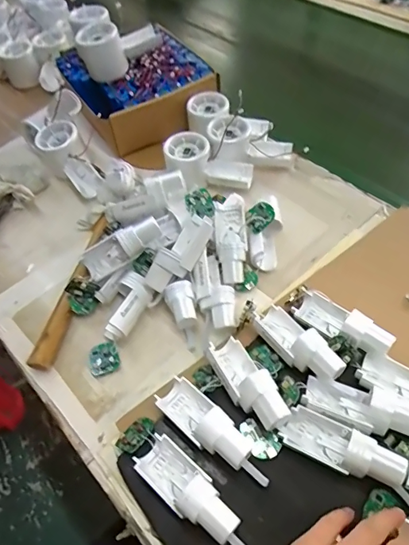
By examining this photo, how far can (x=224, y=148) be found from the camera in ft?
1.80

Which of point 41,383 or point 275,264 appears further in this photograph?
point 275,264

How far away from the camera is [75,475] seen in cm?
102.6

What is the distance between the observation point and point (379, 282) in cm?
46.4

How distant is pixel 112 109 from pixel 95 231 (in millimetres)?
190

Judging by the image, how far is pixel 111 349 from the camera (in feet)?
1.41

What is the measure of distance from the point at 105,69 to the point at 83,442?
0.49 m

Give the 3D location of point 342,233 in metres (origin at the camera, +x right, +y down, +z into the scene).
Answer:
(0.165, -0.046, 0.512)

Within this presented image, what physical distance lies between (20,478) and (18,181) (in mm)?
808

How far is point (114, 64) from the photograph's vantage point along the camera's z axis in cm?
60.8

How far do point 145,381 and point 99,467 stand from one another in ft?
0.28

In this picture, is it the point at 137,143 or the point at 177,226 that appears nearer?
the point at 177,226

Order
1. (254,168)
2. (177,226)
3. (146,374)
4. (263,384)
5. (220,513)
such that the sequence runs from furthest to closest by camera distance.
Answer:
(254,168), (177,226), (146,374), (263,384), (220,513)

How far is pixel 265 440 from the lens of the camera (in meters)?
0.36

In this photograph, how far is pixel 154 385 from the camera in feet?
1.35

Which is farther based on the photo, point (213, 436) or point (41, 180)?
point (41, 180)

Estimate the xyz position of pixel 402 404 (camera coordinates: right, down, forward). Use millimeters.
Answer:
(156, 104, 336)

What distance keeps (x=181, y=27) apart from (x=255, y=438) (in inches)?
51.47

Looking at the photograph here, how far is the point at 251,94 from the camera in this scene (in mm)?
1180

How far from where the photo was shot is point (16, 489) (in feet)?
3.37

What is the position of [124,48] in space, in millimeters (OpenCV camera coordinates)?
(-113, -318, 604)

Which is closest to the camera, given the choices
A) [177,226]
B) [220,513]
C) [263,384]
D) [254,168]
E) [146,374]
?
[220,513]

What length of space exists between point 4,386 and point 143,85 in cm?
85.6
